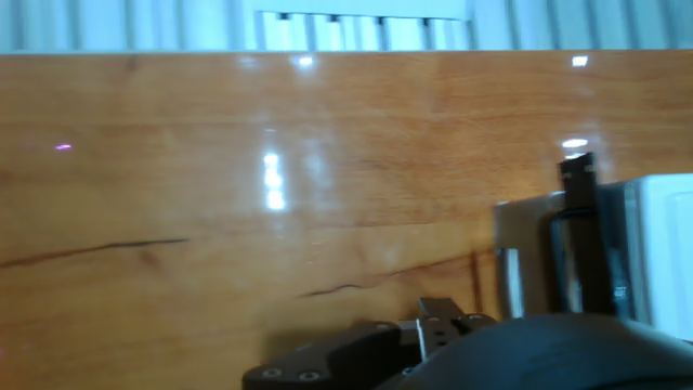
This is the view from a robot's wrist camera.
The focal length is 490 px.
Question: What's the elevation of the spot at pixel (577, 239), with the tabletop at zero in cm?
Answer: It's 15.5 centimetres up.

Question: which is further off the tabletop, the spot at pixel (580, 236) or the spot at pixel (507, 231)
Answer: The spot at pixel (580, 236) is higher.

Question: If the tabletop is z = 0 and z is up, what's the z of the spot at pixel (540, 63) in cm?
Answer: It's 0.0 centimetres up.

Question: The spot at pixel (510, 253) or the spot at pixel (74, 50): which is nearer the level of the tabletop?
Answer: The spot at pixel (74, 50) is lower.

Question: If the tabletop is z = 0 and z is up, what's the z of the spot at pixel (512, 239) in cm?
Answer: Its height is 4.3 centimetres.

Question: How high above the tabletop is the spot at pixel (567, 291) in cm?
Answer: It's 15.0 centimetres up.

